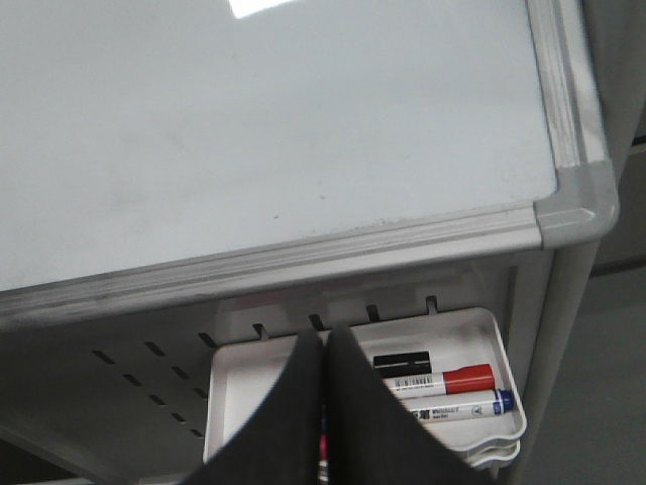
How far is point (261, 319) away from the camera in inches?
13.18

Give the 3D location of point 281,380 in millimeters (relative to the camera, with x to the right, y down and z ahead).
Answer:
(-8, 27, 89)

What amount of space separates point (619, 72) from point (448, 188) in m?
0.074

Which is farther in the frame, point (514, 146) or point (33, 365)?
point (33, 365)

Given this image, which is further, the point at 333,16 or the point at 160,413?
the point at 160,413

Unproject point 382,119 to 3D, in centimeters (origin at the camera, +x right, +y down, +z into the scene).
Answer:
(2.3, -4.6, 20.5)

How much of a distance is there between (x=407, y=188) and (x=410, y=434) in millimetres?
142

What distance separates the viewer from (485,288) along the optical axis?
0.316m

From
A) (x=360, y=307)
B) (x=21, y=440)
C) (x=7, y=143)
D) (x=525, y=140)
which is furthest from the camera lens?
(x=21, y=440)

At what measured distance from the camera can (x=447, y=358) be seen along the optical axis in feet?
1.094

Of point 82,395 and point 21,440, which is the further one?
point 21,440

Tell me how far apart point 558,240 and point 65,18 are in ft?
0.744

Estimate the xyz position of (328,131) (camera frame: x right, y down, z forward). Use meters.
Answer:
(0.001, -0.042, 0.207)

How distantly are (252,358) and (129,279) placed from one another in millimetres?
161

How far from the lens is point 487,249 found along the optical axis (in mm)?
199

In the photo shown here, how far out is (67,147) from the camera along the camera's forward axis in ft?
0.722

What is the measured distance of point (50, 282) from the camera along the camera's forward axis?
0.222 metres

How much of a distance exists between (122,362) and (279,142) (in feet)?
0.795

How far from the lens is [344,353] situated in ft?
0.325

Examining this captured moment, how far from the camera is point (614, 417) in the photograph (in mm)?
1018

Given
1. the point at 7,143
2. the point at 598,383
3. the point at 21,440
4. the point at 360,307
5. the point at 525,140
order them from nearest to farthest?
the point at 525,140, the point at 7,143, the point at 360,307, the point at 21,440, the point at 598,383

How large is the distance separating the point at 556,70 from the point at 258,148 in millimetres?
123

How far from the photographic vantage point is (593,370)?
109.4 cm
